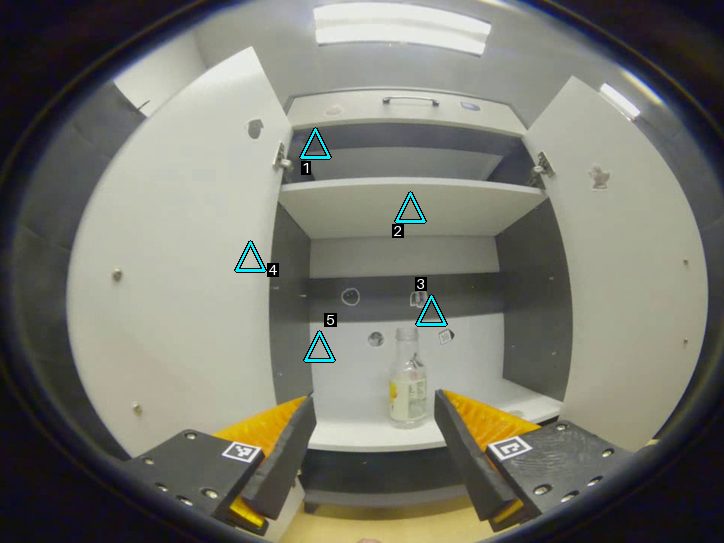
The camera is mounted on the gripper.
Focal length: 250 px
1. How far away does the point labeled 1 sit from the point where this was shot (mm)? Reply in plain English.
The point labeled 1 lies at roughly 459 millimetres from the camera.
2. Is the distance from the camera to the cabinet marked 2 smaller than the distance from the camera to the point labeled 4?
No.
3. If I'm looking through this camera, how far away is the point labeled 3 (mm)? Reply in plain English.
The distance from the camera to the point labeled 3 is 584 millimetres.
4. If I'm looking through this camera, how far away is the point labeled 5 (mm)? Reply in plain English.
The depth of the point labeled 5 is 571 millimetres.
